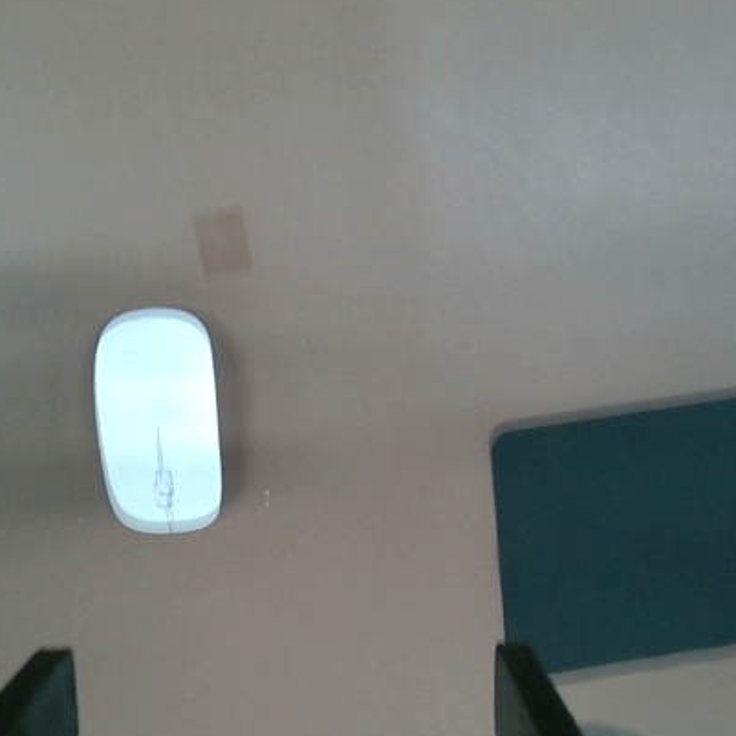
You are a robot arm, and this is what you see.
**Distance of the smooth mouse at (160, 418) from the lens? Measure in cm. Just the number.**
35.7

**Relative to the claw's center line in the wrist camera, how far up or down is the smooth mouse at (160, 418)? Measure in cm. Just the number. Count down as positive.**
-3.1

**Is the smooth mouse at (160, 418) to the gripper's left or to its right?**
left

